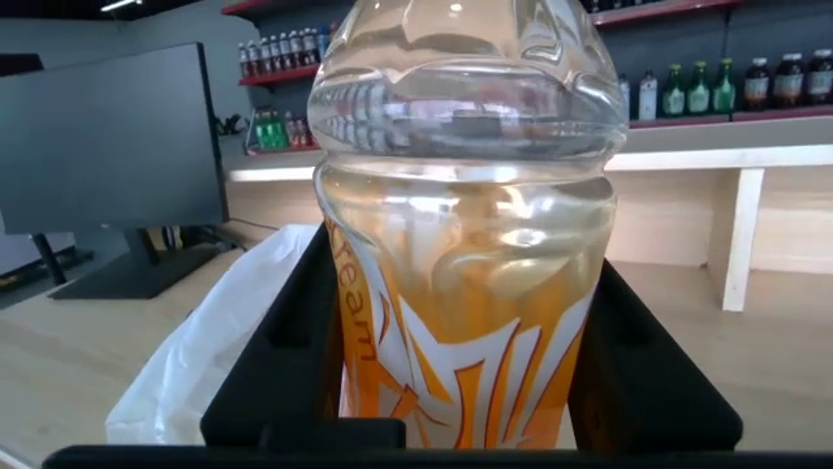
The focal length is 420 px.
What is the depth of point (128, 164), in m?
0.742
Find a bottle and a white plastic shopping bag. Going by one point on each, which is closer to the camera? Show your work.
Bottle: pixel (756, 84), depth ~ 155.8 cm
White plastic shopping bag: pixel (158, 412), depth ~ 38.7 cm
Compare the depths: 38.7 < 155.8
Closer to the camera: white plastic shopping bag
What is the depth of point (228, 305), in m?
0.511
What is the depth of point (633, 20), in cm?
171.2
